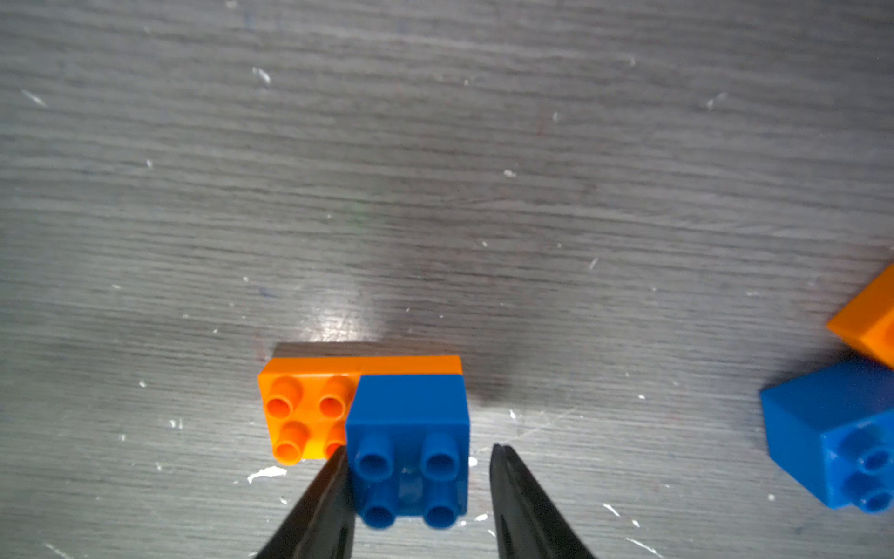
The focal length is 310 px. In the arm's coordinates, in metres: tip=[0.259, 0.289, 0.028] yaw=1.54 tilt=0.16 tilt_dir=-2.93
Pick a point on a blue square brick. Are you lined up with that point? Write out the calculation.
Blue square brick: pixel (410, 412)
Spot straight below the gripper: (438, 459)
Gap right in the picture ≈ -0.008 m
Gap up in the picture ≈ 0.022 m
Picture right, in the arm's axes = (cos(yaw), sin(yaw)) = (cos(1.54), sin(1.54)) = (0.031, 1.000)
Picture up, in the arm's axes = (-sin(yaw), cos(yaw)) = (-1.000, 0.031)
Move = gap right · picture right + gap up · picture up = -0.008 · (0.031, 1.000) + 0.022 · (-1.000, 0.031) = (-0.022, -0.007) m
Target = tip + move = (0.259, 0.289) + (-0.022, -0.007) = (0.237, 0.282) m
Distance to move = √((-0.022)² + (-0.007)²) = 0.023 m
Lined up (within 0.02 m)? 0.023 ≥ 0.02, so no
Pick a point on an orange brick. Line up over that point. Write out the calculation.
Orange brick: pixel (299, 406)
Spot straight below the gripper: (438, 459)
Gap right in the picture ≈ -0.044 m
Gap up in the picture ≈ 0.012 m
Picture right, in the arm's axes = (cos(yaw), sin(yaw)) = (cos(1.54), sin(1.54)) = (0.031, 1.000)
Picture up, in the arm's axes = (-sin(yaw), cos(yaw)) = (-1.000, 0.031)
Move = gap right · picture right + gap up · picture up = -0.044 · (0.031, 1.000) + 0.012 · (-1.000, 0.031) = (-0.013, -0.044) m
Target = tip + move = (0.259, 0.289) + (-0.013, -0.044) = (0.246, 0.245) m
Distance to move = √((-0.013)² + (-0.044)²) = 0.046 m
Lined up before the move (within 0.02 m)? 0.046 ≥ 0.02, so no
